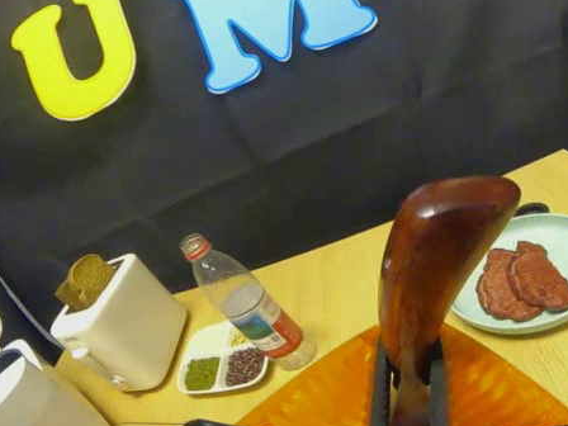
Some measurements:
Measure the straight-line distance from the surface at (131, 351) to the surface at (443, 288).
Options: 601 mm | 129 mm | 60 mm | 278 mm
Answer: 601 mm
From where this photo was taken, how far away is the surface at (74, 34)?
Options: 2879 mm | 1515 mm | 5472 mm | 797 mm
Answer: 797 mm
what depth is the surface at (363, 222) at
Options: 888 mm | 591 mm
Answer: 888 mm
